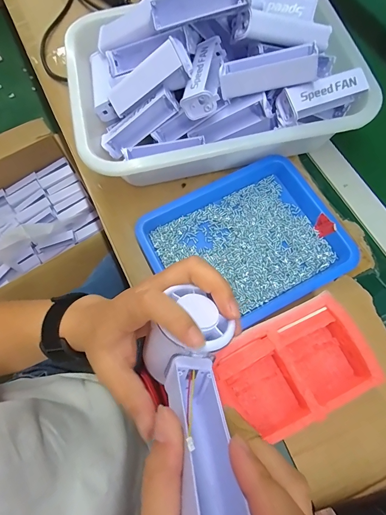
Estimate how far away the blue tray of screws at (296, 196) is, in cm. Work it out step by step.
Opposite edges: (153, 272), (311, 186)
Actual size ~ 21.6 cm
Size in the image = sqrt((311 - 153)**2 + (272 - 186)**2) = 180 px
Focal length ~ 310 px
Distance = focal length * actual size / size in the image = 310 * 21.6 / 180 = 37.2 cm
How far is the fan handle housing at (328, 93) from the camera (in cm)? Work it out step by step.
Opposite edges: (276, 111), (368, 84)
Actual size ~ 11.1 cm
Size in the image = sqrt((368 - 276)**2 + (111 - 84)**2) = 96 px
Distance = focal length * actual size / size in the image = 310 * 11.1 / 96 = 35.8 cm
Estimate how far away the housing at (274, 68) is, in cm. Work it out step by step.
Opposite edges: (219, 82), (318, 61)
Actual size ~ 11.0 cm
Size in the image = sqrt((318 - 219)**2 + (82 - 61)**2) = 101 px
Distance = focal length * actual size / size in the image = 310 * 11.0 / 101 = 33.8 cm
